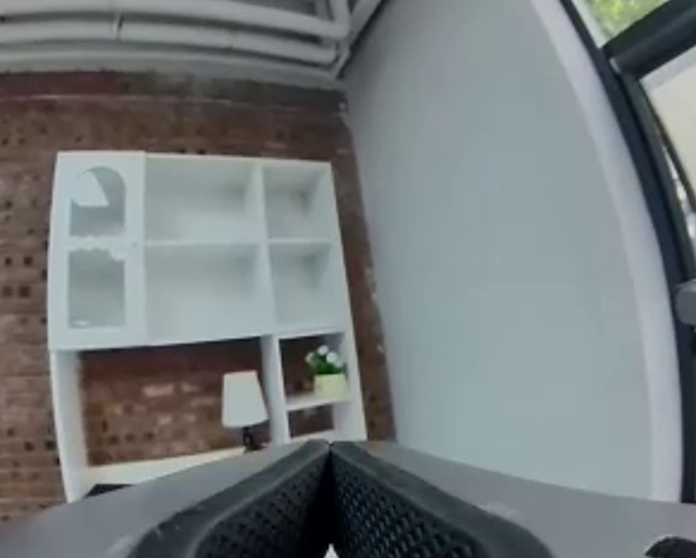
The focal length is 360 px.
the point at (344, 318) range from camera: 52 in
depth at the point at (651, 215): 33 in
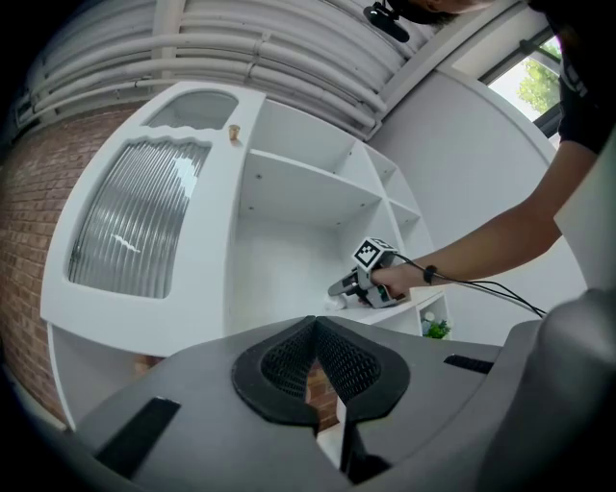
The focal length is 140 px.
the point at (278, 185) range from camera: 13 in
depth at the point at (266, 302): 15 in
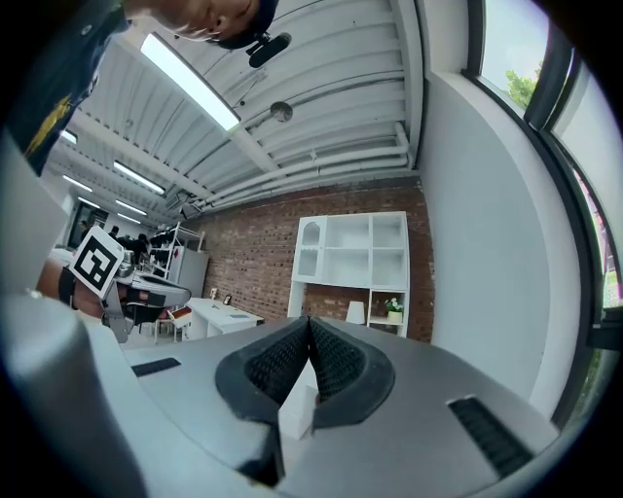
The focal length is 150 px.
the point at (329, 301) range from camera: 58 in
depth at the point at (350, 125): 53 in
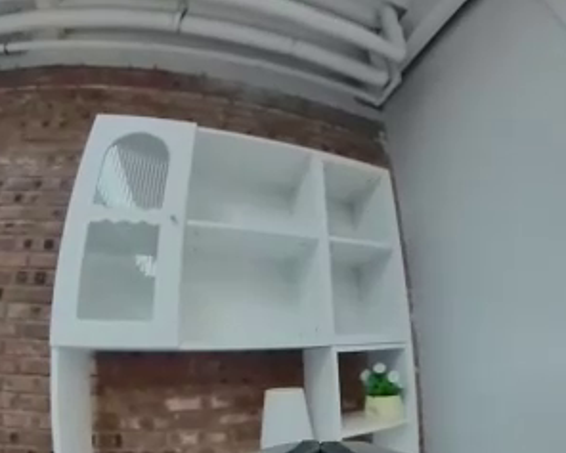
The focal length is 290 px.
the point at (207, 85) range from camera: 56 in
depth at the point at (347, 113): 65 in
